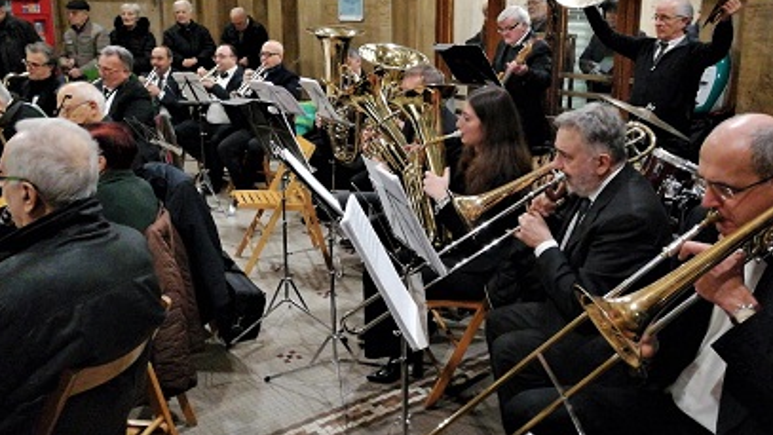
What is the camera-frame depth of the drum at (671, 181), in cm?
336.7
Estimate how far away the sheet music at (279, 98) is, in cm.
421.5
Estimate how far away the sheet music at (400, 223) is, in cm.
221.5
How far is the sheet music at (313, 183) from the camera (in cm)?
277.4
